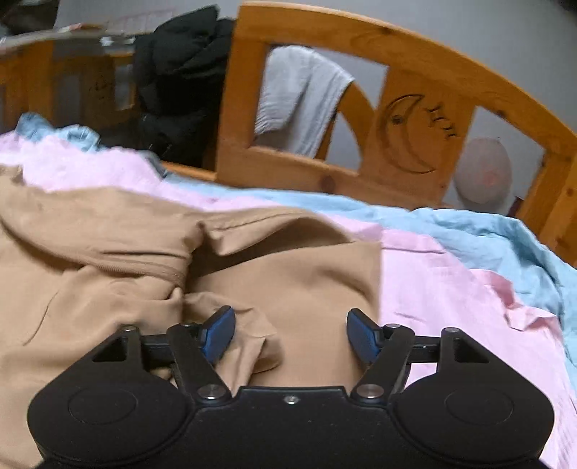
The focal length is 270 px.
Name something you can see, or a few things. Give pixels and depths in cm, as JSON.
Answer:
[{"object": "white cloth", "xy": [299, 97], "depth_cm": 63.8}, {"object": "light blue sheet", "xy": [486, 234], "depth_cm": 30.2}]

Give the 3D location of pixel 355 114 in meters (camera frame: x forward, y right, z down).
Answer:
(0.649, 0.168, -0.357)

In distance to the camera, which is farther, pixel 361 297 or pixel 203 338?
pixel 361 297

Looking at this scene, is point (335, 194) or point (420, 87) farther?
point (335, 194)

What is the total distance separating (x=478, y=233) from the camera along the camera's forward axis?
0.978 feet

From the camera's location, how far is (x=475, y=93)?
0.752ft

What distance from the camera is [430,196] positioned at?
0.315m

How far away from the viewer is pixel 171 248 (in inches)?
5.33

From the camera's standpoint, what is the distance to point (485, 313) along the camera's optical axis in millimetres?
210

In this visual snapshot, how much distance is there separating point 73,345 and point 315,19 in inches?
14.39

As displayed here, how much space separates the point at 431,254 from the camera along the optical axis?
0.831ft

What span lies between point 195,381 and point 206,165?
2.428ft

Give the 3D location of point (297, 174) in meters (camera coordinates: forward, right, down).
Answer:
(0.341, 0.006, -0.094)

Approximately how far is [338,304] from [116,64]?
889mm

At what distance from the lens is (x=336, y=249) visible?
0.202 metres

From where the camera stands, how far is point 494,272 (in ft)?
0.825

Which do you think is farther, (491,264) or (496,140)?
(496,140)

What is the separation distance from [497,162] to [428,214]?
1.836 metres
